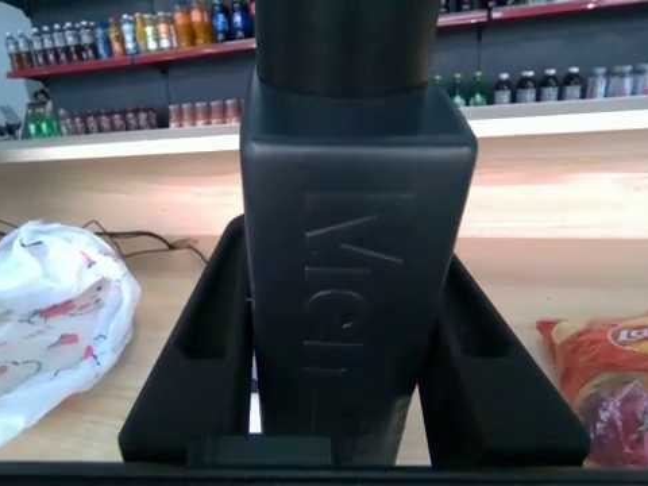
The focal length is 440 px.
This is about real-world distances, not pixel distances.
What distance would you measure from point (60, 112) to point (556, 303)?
2626mm

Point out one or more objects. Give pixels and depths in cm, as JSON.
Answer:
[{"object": "bottle", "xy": [355, 257], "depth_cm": 7.3}]

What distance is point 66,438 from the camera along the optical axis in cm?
32.1

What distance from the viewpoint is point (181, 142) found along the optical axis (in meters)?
0.515

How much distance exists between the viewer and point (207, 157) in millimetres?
664

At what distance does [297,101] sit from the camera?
0.068m

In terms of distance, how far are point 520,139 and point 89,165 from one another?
2.124 ft

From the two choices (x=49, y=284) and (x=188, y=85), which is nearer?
(x=49, y=284)

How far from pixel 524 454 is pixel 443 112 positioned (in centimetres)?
5.2

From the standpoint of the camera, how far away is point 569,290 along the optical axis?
469mm

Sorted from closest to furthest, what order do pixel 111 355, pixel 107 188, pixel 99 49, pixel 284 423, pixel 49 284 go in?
1. pixel 284 423
2. pixel 111 355
3. pixel 49 284
4. pixel 107 188
5. pixel 99 49

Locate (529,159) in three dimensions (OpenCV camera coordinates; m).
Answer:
(0.258, -0.105, 0.570)

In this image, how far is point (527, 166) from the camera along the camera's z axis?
57.3cm

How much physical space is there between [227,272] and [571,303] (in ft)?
1.446

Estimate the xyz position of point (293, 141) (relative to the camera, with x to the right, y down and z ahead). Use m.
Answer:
(-0.004, -0.014, 0.062)

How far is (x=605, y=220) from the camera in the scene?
579 mm

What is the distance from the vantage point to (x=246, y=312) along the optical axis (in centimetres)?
9.1

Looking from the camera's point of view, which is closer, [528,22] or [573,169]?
[573,169]
